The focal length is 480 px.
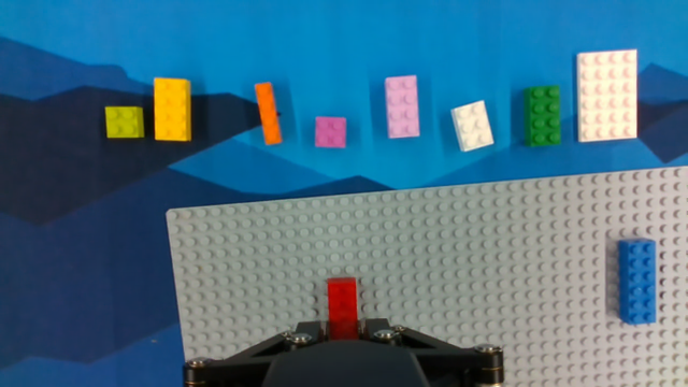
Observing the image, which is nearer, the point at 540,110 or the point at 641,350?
the point at 540,110

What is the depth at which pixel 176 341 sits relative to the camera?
28.5 centimetres

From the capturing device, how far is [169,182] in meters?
0.273

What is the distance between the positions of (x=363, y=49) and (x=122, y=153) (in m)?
0.146

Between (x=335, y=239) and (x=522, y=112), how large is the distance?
127 millimetres

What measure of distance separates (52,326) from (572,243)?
0.306 metres

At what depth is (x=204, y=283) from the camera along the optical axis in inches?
11.04

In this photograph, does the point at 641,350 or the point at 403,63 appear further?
the point at 641,350

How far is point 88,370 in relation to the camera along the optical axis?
286 mm

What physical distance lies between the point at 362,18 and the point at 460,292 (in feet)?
0.541

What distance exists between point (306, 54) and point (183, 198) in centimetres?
10.6

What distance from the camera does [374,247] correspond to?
28.0 centimetres

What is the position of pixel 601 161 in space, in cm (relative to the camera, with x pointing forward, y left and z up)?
(27.8, -14.4, 2.2)

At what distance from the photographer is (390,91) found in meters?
0.261

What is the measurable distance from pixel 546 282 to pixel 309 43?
0.192 m

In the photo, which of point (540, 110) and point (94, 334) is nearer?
point (540, 110)

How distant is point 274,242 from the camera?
10.96 inches

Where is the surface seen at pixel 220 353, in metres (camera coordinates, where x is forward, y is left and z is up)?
(0.286, 0.075, -0.090)

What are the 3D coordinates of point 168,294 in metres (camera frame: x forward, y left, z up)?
(0.281, 0.104, -0.054)

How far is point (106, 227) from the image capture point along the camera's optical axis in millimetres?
276

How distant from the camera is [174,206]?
0.903 feet
